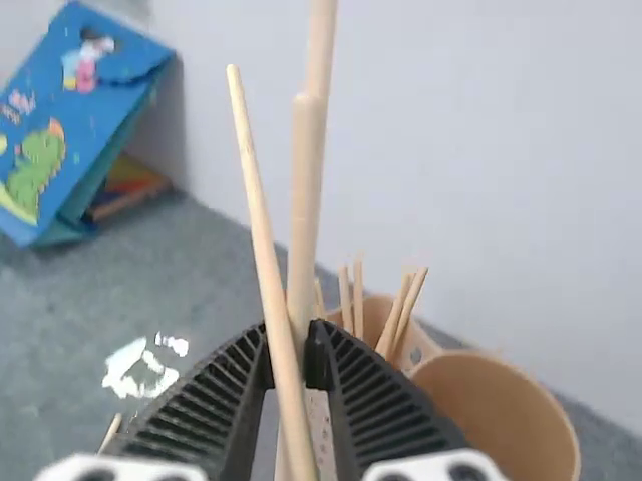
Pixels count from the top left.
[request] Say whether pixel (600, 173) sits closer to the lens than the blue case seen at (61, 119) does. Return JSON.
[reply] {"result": true}
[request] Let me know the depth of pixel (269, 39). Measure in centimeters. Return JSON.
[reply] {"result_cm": 46}
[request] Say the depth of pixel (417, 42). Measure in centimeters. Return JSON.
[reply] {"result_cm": 38}
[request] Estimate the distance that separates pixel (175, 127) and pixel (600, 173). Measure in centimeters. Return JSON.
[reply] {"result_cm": 49}
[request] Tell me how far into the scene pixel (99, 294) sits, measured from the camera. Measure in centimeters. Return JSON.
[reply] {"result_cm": 47}
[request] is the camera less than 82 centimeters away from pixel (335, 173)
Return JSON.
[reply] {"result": true}
